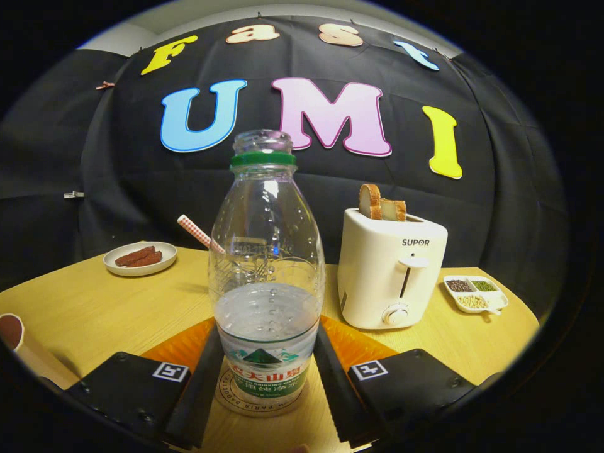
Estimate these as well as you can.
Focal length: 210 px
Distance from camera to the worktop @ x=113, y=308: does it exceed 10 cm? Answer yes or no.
Yes
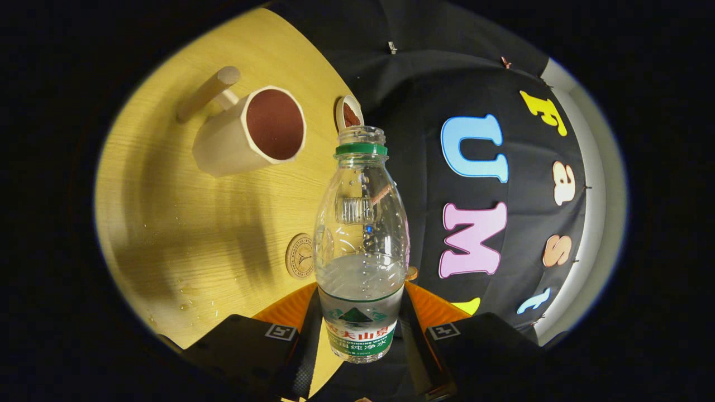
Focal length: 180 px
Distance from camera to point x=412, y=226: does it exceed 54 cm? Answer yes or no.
Yes
